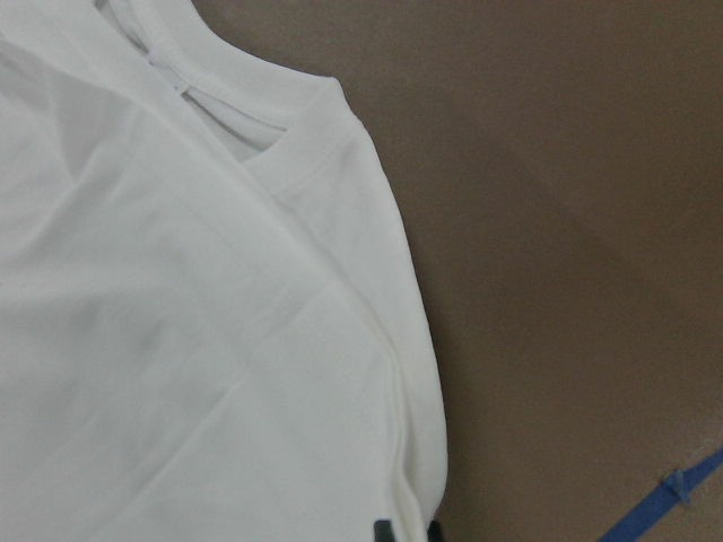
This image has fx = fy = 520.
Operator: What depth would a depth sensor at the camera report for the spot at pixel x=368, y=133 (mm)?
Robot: 245 mm or so.
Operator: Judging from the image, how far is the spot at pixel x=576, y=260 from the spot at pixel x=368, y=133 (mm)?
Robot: roughly 110 mm
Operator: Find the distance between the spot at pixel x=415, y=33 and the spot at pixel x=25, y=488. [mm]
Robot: Somewhere around 283 mm.
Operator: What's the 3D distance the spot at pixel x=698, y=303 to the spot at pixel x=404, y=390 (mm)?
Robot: About 136 mm apart.
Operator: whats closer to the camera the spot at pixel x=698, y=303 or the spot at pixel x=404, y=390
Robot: That would be the spot at pixel x=404, y=390.
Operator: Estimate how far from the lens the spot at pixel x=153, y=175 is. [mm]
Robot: Maybe 251 mm.
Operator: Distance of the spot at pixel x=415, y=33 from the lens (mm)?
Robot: 249 mm.
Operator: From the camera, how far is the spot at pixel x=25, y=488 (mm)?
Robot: I'd estimate 244 mm.
